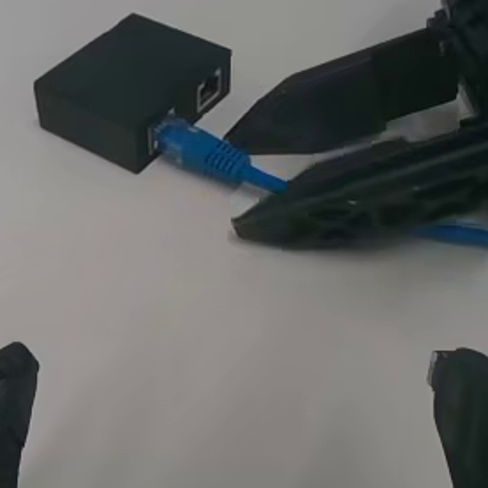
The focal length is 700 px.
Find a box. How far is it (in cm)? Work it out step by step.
Pixel: (124, 81)
Endpoints: (69, 142), (191, 35)
Span in the image = sqrt((191 - 69)**2 + (142 - 35)**2) = 162 px
True span ~ 5.9 cm
Distance = focal length * true span / span in the image = 700 * 5.9 / 162 = 25.5 cm
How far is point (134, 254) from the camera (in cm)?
20.9
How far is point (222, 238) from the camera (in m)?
0.212
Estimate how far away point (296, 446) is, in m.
0.167
